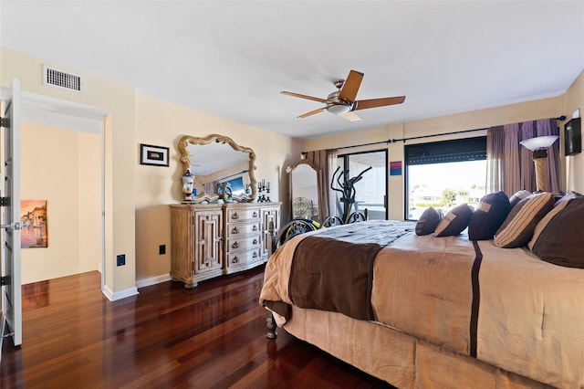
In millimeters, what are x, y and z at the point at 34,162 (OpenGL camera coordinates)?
(-3584, 450, -3463)

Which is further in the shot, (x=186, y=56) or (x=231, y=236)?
(x=231, y=236)

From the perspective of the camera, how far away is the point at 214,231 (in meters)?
3.31

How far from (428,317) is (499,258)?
1.52 ft

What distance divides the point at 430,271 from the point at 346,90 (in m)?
1.69

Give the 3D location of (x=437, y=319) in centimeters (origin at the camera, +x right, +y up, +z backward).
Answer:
(72, -61, -122)

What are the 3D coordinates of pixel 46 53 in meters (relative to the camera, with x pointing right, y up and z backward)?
(-2.14, 1.23, -2.17)

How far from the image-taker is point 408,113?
3.75 meters

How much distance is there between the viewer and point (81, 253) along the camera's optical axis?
372cm

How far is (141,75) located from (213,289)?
249cm

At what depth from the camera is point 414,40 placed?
6.53 feet

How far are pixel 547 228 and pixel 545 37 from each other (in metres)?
1.71

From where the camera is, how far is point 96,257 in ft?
12.4

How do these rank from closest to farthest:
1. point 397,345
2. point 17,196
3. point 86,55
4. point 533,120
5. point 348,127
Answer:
point 397,345 < point 17,196 < point 86,55 < point 533,120 < point 348,127

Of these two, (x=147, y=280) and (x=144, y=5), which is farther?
(x=147, y=280)

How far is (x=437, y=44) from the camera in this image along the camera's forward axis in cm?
204

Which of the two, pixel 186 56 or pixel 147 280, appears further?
pixel 147 280

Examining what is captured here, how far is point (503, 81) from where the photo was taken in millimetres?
2707

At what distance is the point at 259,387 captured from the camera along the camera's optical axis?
4.78ft

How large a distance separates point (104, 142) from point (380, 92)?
3.24m

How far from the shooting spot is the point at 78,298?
2729 millimetres

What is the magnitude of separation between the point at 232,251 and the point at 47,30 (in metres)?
2.79

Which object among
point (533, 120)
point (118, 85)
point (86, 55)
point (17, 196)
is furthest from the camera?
point (533, 120)
